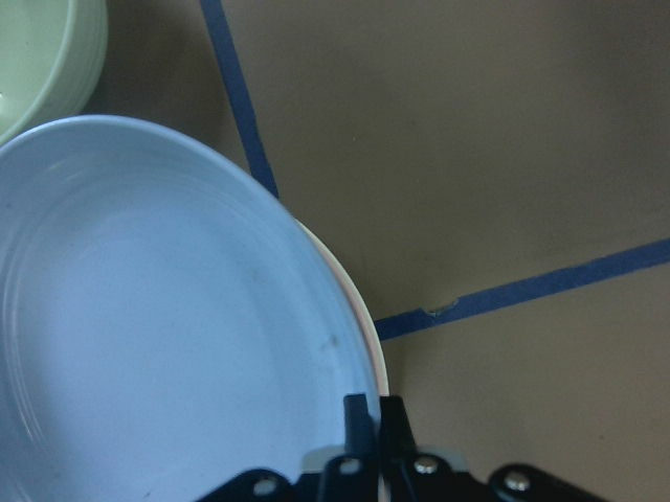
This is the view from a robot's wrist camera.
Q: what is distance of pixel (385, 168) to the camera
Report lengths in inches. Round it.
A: about 9 inches
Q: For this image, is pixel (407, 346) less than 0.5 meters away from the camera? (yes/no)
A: yes
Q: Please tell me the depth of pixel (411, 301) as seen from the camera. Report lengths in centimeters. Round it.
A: about 23 centimeters
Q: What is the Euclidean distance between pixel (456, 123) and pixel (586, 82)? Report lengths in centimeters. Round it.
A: about 6 centimeters
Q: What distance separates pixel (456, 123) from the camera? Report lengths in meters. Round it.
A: about 0.22 meters
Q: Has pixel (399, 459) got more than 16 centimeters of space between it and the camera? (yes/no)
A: no
